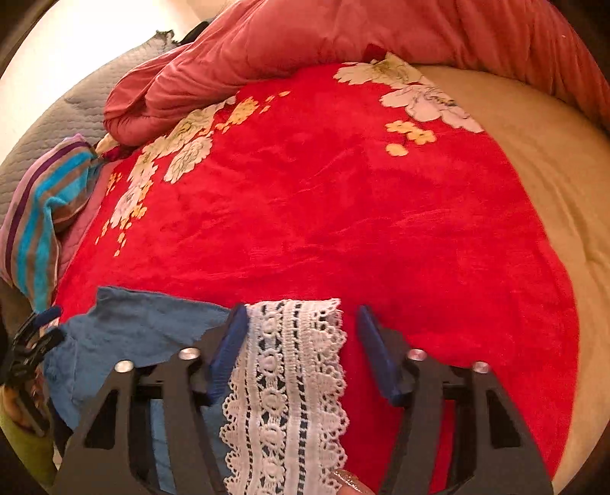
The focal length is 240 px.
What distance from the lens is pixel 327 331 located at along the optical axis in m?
0.092

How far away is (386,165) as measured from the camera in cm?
15.7

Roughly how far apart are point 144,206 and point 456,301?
0.419m

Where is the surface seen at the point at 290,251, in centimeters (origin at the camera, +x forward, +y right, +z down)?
(16.1, -0.8, 0.1)

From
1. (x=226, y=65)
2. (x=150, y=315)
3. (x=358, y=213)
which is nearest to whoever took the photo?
(x=358, y=213)

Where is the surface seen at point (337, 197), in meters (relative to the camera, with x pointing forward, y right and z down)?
(0.166, 0.025, -0.038)

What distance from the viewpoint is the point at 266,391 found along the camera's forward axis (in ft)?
0.307

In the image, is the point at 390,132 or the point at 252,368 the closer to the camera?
the point at 252,368

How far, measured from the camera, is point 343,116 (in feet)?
0.719

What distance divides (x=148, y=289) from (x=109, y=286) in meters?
0.076

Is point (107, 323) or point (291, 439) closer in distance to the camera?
point (291, 439)

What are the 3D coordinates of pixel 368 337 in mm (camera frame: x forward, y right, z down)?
(94, 28, 38)

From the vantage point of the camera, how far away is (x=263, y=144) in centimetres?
26.5

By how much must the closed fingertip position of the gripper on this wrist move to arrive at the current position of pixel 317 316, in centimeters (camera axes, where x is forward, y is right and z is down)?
(-3.3, 0.5, -0.9)

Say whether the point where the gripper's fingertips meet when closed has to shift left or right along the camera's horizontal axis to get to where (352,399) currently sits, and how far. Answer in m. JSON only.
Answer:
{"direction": "right", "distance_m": 0.022}

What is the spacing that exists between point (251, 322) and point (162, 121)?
2.307 ft

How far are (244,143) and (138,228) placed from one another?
0.204 m

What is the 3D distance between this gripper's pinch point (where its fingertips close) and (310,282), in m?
0.021

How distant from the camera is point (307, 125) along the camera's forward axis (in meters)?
0.243

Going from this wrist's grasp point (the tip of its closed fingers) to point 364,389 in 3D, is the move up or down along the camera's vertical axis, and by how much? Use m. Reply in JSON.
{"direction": "down", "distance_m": 0.028}

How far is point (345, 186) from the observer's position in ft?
0.547

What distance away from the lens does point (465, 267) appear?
10.1 centimetres

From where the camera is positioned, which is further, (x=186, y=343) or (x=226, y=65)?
(x=226, y=65)

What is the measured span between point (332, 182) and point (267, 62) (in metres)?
0.364

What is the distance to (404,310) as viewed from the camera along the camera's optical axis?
0.347 ft

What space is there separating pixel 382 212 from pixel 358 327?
73 mm

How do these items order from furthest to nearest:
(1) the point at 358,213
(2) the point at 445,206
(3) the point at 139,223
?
(3) the point at 139,223, (1) the point at 358,213, (2) the point at 445,206
